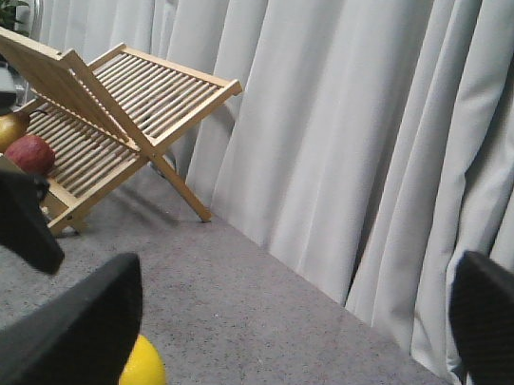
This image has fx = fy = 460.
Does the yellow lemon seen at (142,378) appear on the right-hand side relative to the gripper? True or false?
false
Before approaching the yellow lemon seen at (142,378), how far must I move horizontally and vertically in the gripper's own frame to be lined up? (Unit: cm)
left by 12.2, down by 21.3
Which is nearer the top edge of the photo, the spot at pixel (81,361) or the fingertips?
the fingertips
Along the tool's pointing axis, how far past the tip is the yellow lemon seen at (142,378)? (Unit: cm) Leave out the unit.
17.9
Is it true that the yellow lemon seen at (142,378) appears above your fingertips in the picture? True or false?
false
